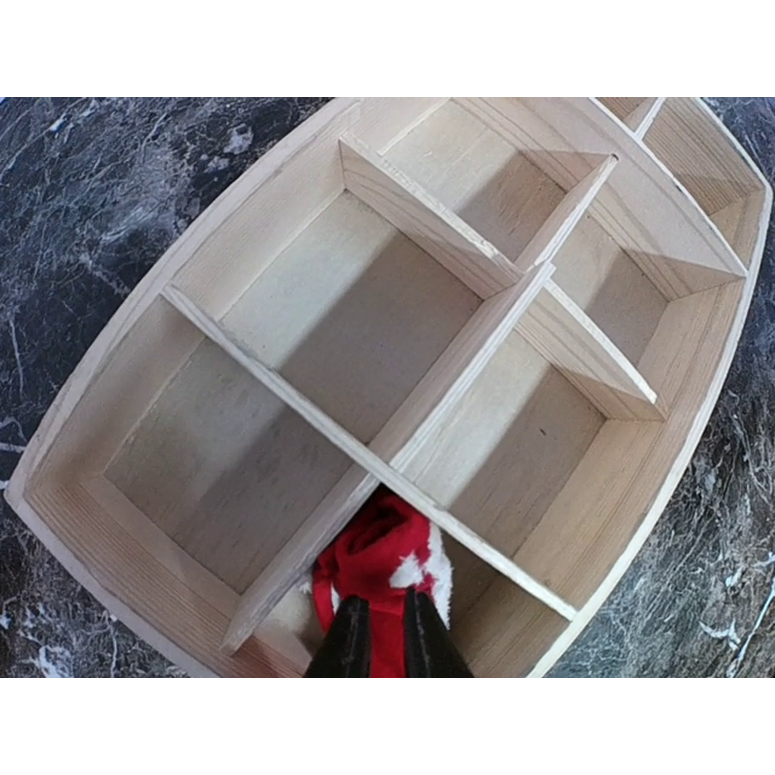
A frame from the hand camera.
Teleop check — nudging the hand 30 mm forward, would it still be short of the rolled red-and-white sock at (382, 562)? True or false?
False
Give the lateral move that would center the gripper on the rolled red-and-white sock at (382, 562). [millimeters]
1 mm to the left, roughly.
